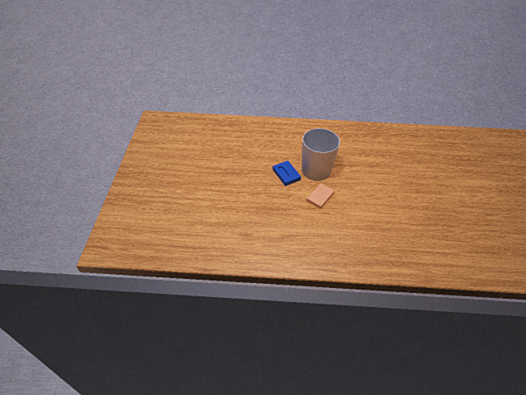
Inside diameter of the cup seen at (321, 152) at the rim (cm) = 9.0
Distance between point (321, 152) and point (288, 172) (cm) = 12.2
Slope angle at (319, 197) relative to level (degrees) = 0
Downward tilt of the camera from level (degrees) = 49
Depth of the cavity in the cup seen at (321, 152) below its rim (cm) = 10.0
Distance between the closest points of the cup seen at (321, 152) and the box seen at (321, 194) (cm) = 1.7
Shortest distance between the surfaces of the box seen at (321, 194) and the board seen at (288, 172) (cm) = 5.2
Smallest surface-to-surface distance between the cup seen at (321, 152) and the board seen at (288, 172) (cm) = 1.6
